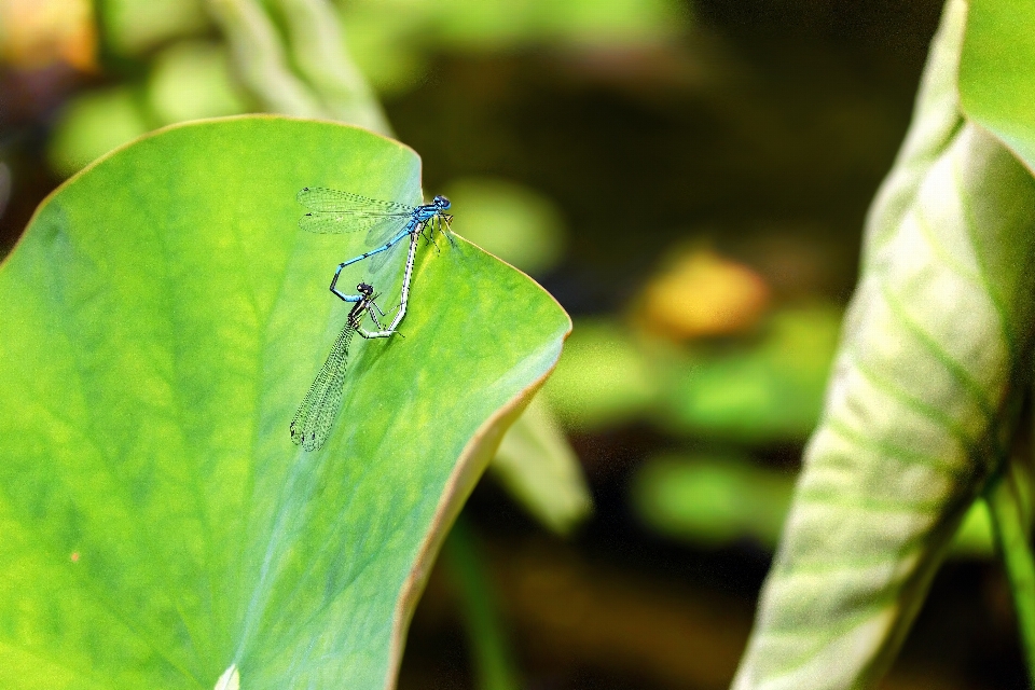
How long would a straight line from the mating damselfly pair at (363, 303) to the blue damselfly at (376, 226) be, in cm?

Approximately 1.3 cm.

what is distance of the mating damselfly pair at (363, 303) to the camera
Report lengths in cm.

Approximately 18.0 cm.

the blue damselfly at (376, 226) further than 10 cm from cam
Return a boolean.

True

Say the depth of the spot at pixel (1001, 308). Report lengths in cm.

Approximately 17.4 cm.

